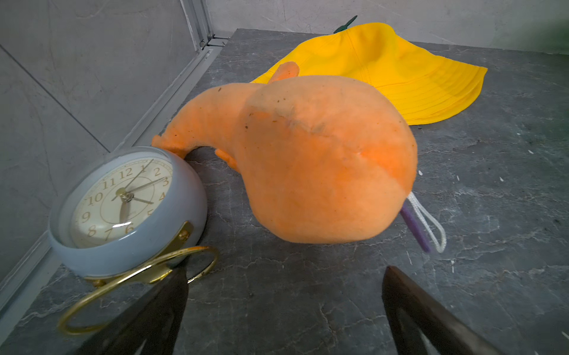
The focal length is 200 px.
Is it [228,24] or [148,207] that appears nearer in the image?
[148,207]

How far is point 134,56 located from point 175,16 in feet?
0.397

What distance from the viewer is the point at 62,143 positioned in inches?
8.25

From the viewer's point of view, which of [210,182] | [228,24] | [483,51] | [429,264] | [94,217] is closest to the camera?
[94,217]

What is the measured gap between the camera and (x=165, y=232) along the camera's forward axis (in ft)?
0.385

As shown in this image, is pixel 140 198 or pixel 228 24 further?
pixel 228 24

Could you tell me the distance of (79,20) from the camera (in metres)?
0.214

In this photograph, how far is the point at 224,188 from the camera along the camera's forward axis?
17.9 cm

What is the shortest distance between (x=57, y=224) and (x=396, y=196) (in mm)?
191

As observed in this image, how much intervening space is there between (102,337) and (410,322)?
0.101 meters

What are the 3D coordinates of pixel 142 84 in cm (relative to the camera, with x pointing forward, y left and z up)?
(29.6, 21.1, 12.1)

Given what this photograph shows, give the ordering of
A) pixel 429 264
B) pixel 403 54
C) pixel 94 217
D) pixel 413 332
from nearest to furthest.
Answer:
pixel 413 332 → pixel 94 217 → pixel 429 264 → pixel 403 54

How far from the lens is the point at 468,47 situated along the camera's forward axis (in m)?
0.310

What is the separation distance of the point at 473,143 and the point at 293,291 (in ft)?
0.733

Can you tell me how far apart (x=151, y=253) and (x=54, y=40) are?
0.780 feet

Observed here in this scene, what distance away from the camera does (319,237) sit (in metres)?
0.116

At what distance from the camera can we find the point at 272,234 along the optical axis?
0.156 meters

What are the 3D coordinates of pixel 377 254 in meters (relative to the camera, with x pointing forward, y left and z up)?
(0.148, -0.070, -0.058)

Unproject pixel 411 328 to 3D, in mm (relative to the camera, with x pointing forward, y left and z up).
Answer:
(75, -48, -56)

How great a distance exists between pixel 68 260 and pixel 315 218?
133 millimetres

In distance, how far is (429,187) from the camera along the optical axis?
0.581ft

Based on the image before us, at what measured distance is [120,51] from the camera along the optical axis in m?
0.261

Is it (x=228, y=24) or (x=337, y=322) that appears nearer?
(x=337, y=322)
